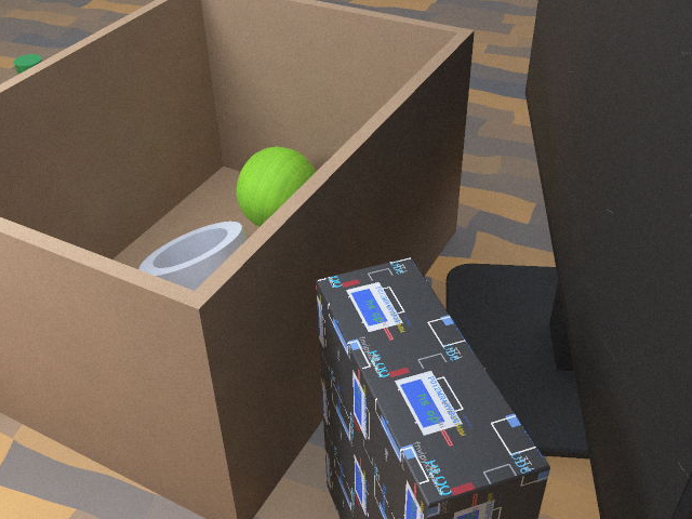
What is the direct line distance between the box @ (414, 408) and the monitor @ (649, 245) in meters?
From the box @ (414, 408) to the monitor @ (649, 245) it is 0.139 m.
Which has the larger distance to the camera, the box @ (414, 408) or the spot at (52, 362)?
As for the box @ (414, 408) and the spot at (52, 362), the farther away is the spot at (52, 362).
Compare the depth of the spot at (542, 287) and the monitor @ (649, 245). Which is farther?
Of the spot at (542, 287) and the monitor @ (649, 245), the one with the larger depth is the spot at (542, 287).
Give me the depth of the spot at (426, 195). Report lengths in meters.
The image puts the spot at (426, 195) at a depth of 0.706 m.
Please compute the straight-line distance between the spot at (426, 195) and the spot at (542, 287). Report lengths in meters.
The direct distance between the spot at (426, 195) and the spot at (542, 287) works out to 0.145 m.
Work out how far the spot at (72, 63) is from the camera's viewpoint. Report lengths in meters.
The spot at (72, 63) has a depth from the camera of 0.674 m.
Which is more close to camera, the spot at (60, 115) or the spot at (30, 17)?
Between the spot at (30, 17) and the spot at (60, 115), the nearer to the camera turns out to be the spot at (60, 115).
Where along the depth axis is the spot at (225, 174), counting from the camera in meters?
In this image, the depth of the spot at (225, 174) is roughly 0.915 m.
